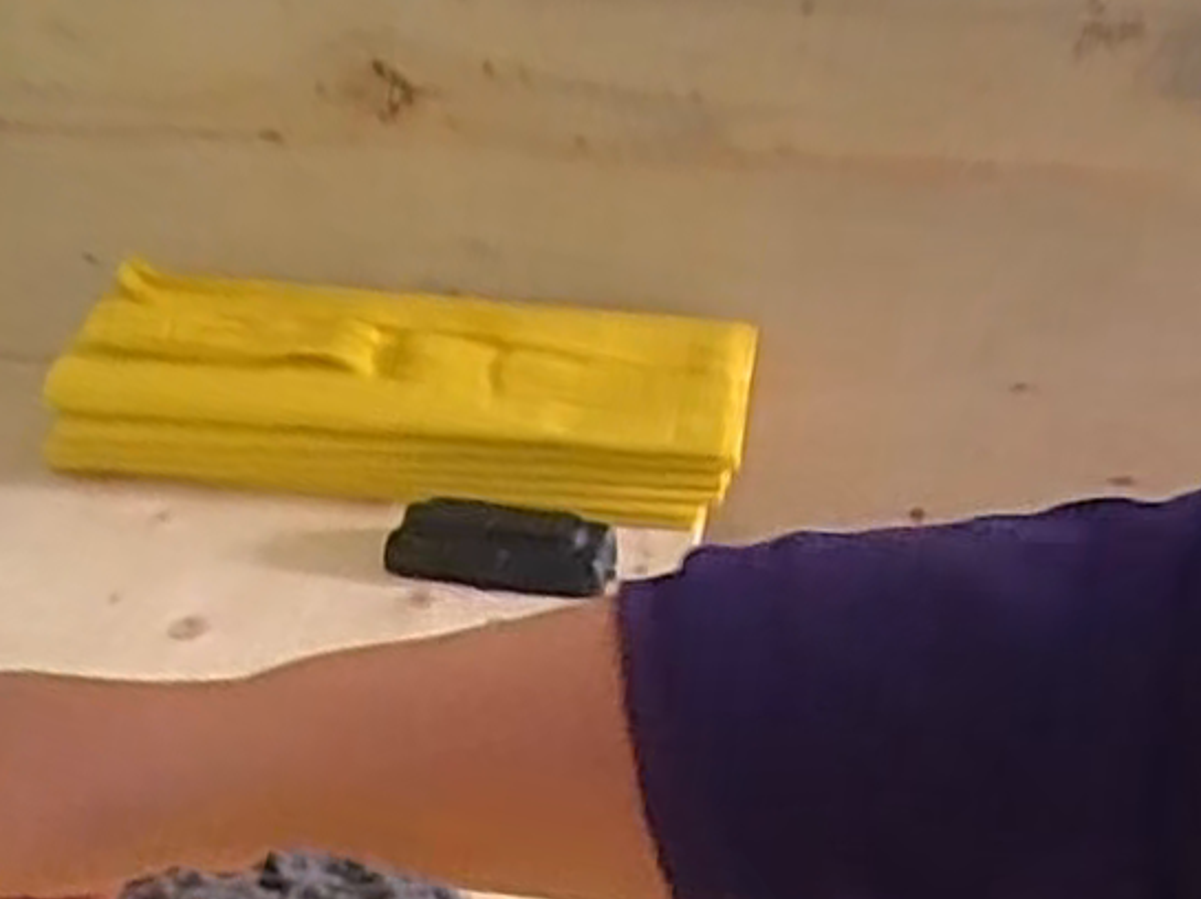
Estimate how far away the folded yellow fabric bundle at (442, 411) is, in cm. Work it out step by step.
Opposite edges: (51, 366), (744, 434)
True size ≈ 39.0 cm
Size in pixels = sqrt((744 - 51)^2 + (434 - 366)^2) = 696 px
Focal length ≈ 1580 px
Distance from the camera = focal length * true size / size in pixels = 1580 * 39.0 / 696 = 88.5 cm
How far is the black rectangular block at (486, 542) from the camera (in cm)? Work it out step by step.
Opposite edges: (388, 534), (618, 566)
True size ≈ 11.4 cm
Size in pixels = sqrt((618 - 388)^2 + (566 - 534)^2) = 232 px
Distance from the camera = focal length * true size / size in pixels = 1580 * 11.4 / 232 = 77.6 cm
